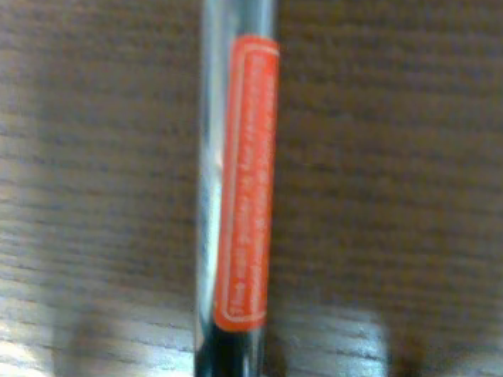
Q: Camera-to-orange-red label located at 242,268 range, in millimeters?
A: Depth: 56 millimetres.
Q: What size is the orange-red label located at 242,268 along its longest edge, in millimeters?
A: It's about 35 millimetres long.
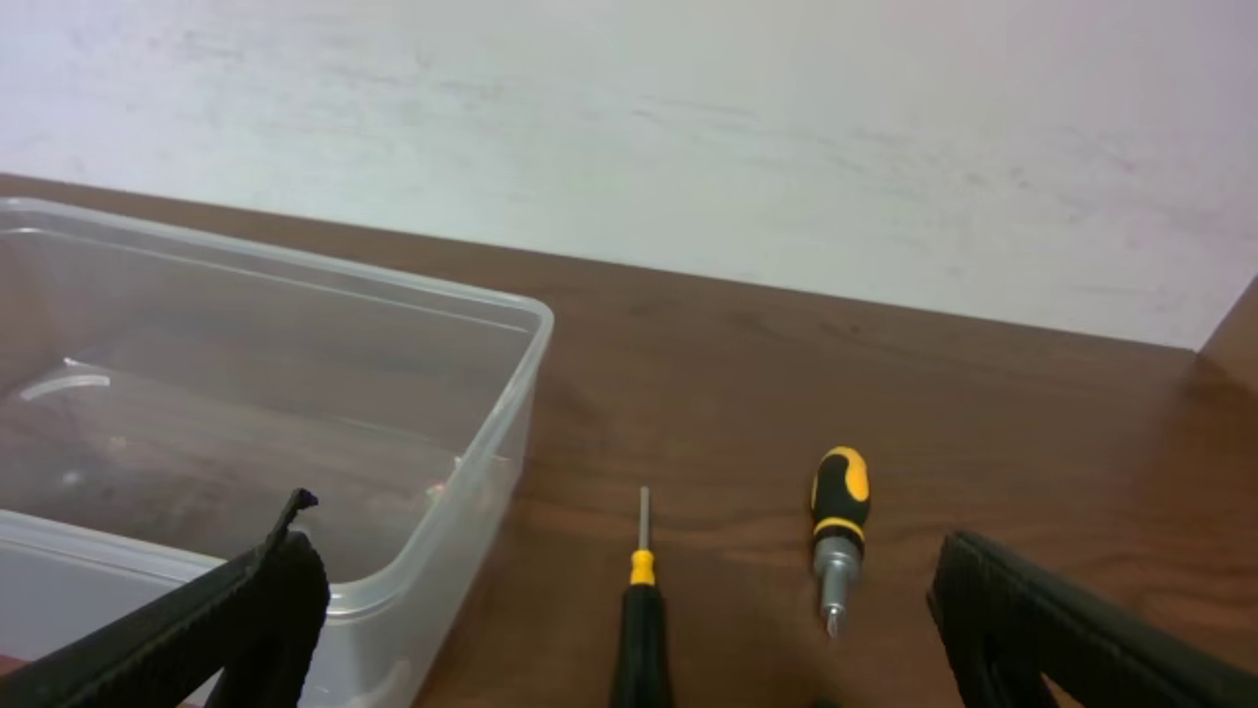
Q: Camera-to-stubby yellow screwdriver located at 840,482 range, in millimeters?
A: Depth: 344 millimetres.
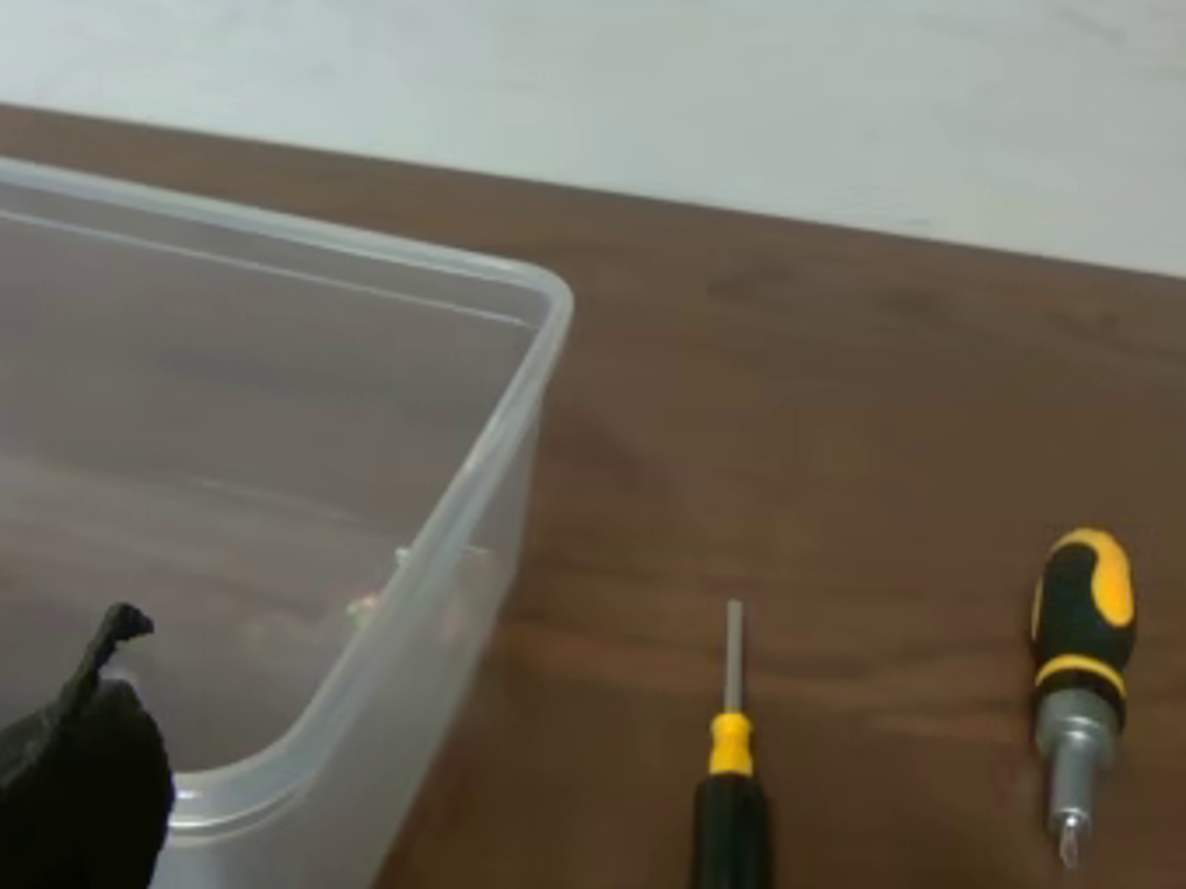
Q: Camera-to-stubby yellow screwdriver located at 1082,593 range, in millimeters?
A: Depth: 344 millimetres.
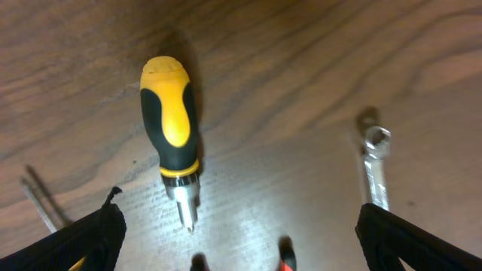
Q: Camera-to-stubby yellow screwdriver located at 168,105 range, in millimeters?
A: Depth: 127 millimetres.
